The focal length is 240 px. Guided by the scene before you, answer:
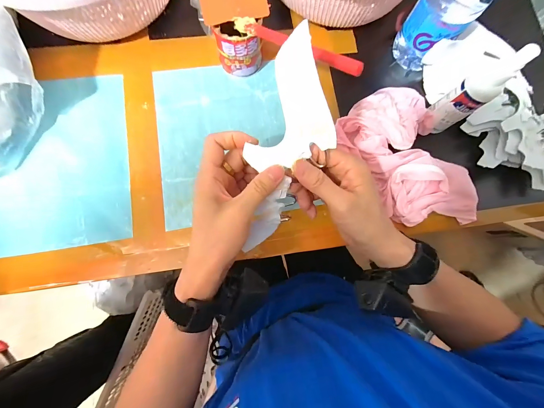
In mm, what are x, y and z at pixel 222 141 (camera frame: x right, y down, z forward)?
(-46, -58, 221)

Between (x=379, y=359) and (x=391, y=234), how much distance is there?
0.111 meters

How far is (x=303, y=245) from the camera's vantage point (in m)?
0.317

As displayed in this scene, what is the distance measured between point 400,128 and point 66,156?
45.6 centimetres

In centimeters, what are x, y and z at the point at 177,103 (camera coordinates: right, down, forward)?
(-13.8, -14.7, 34.9)

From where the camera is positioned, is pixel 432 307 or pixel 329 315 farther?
pixel 329 315

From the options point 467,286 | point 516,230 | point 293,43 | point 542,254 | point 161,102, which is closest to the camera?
point 293,43

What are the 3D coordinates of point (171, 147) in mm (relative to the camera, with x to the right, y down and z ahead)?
(-142, -80, 337)

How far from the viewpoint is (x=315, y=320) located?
0.308m

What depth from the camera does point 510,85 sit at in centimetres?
35.4

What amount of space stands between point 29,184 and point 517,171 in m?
0.670

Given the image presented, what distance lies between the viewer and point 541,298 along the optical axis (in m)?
1.020

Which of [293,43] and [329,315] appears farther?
[329,315]

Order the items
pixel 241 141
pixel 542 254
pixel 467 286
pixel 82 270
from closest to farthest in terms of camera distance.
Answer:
pixel 241 141 → pixel 467 286 → pixel 82 270 → pixel 542 254

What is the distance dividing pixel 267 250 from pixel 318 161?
0.478 ft

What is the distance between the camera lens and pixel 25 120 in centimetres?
31.0

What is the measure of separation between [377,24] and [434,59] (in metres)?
0.105

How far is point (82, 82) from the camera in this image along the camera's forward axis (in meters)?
0.348

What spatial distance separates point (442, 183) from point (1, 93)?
0.550m

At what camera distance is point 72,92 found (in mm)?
344

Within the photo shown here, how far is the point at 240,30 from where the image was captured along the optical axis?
0.958ft

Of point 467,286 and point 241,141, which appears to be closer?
point 241,141

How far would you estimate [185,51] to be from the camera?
0.368m
